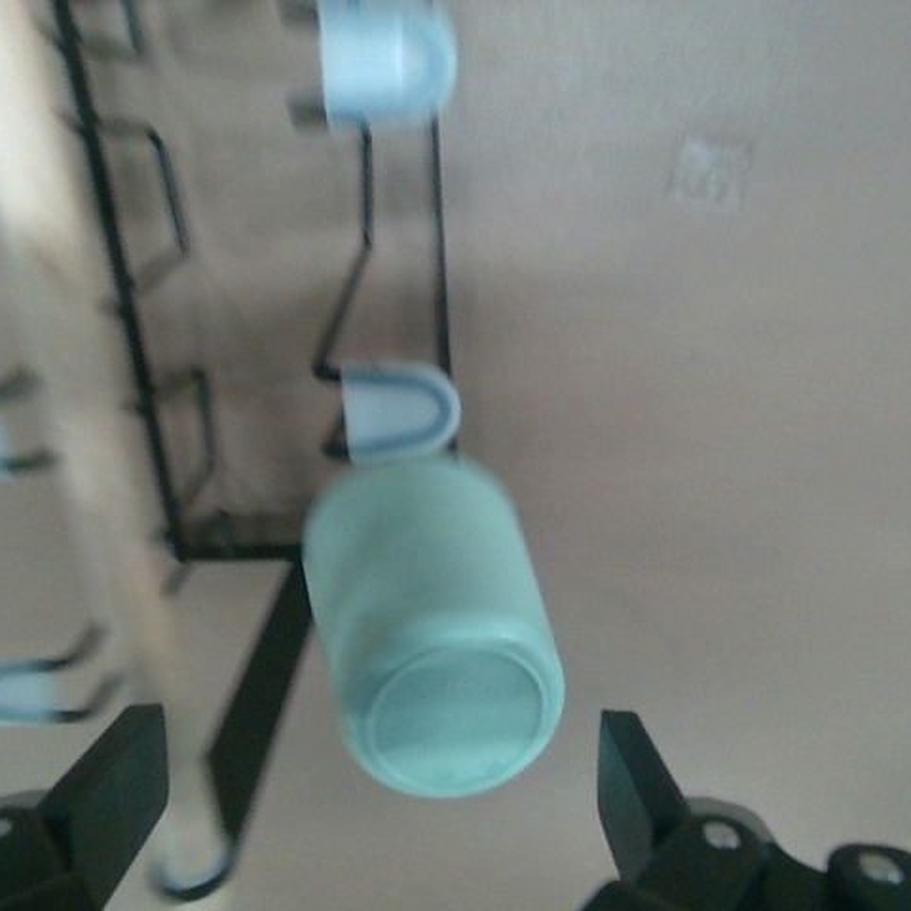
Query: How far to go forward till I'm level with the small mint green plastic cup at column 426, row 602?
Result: For the fingertips to be even with the small mint green plastic cup at column 426, row 602, the arm must advance 2.2 cm.
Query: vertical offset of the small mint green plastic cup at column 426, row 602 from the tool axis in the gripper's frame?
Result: The gripper's vertical error to the small mint green plastic cup at column 426, row 602, expressed in its own frame, is 2.2 cm up.
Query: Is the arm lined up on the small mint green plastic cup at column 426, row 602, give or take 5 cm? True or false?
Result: True
